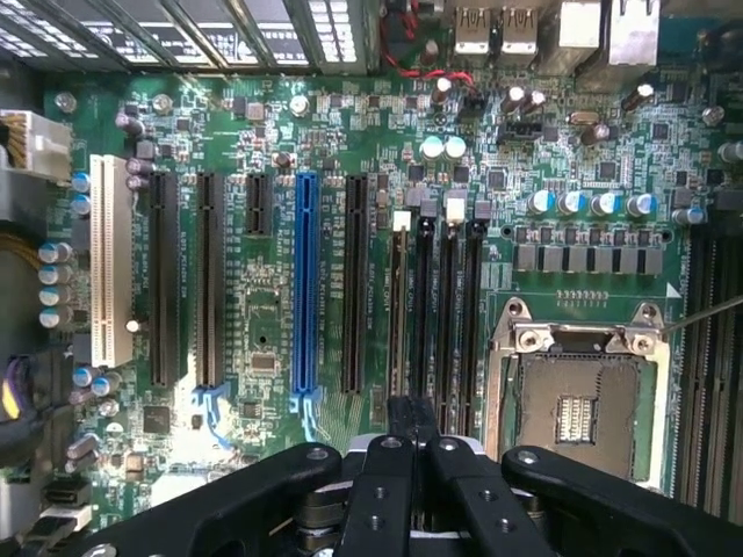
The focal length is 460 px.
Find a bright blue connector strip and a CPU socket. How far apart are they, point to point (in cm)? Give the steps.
Bright blue connector strip: at (305, 286), depth ~ 18.7 cm
CPU socket: at (576, 402), depth ~ 19.2 cm
Gap in the image plane ~ 12.3 cm
Depth gap = 19.2 - 18.7 = 0.5 cm
Total distance = sqrt(gap in the image plane**2 + depth gap**2) = sqrt(12.3**2 + 0.5**2) = 12.3 cm
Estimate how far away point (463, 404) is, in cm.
19.2
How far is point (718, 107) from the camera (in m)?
0.18
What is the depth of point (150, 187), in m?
0.18
